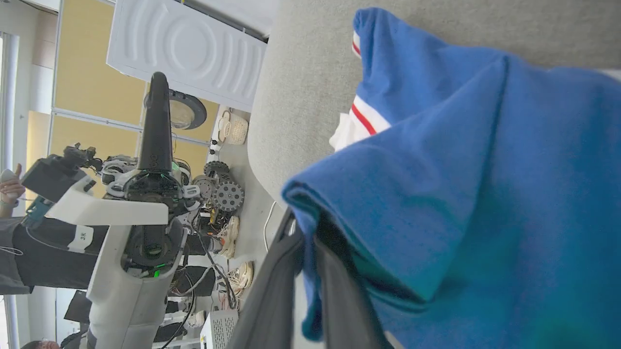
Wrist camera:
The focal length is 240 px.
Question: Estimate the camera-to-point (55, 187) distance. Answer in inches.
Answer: About 7.5 in.

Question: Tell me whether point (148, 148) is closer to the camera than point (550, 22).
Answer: Nope.

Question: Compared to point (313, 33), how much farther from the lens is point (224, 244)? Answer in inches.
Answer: About 46.8 in.

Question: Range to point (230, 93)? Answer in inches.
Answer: About 43.4 in.

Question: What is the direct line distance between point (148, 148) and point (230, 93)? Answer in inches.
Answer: About 38.9 in.

